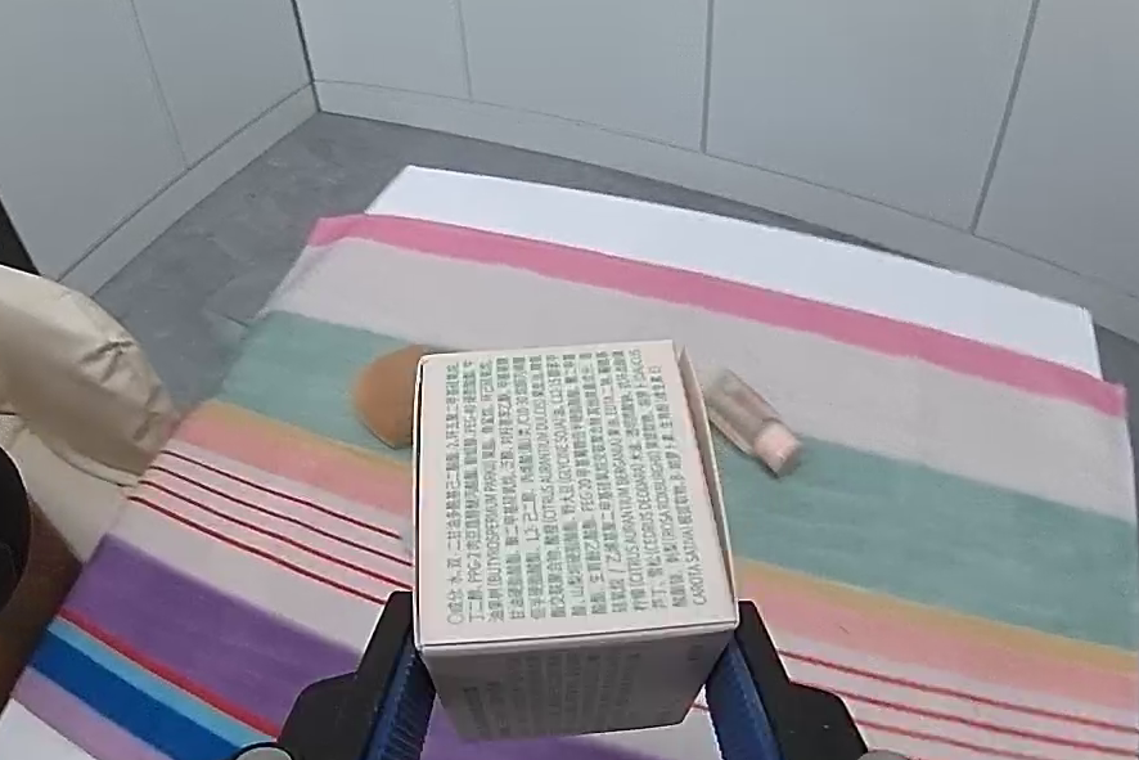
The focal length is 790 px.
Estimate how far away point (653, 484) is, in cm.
11.0
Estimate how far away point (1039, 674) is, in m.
0.32
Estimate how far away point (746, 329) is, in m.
0.48
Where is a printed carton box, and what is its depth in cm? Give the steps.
Pixel: (567, 502)
Edges: (412, 550), (725, 529)
Apparent span = √((725 - 412)² + (550 - 529)²) = 314 px
True span ≈ 4.2 cm
Distance = focal length · true span / apparent span = 790 · 4.2 / 314 = 10.6 cm
